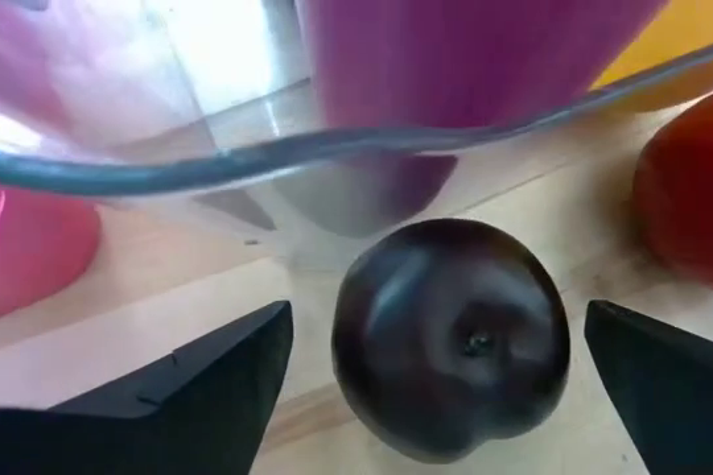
Would the dark round fruit at (450,337) go between two walls 12 centimetres apart? (yes/no)

Yes

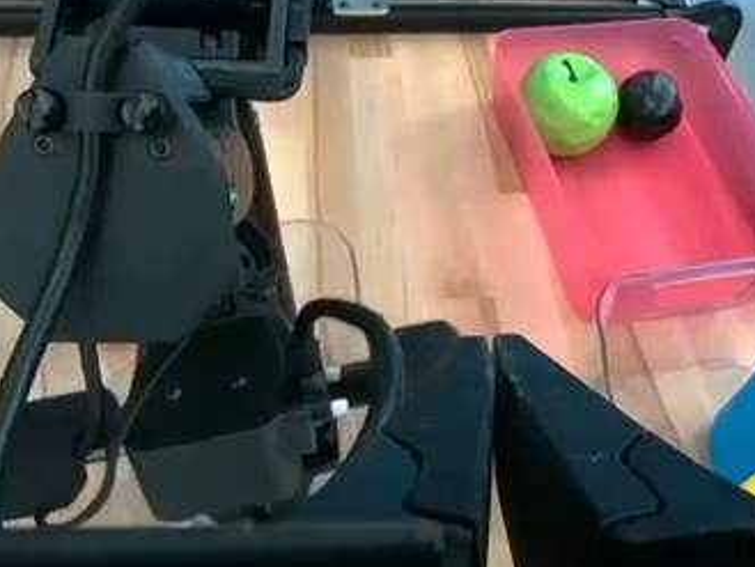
Would the green apple at (567,90) go between two walls 5 centimetres apart? (yes/no)

No

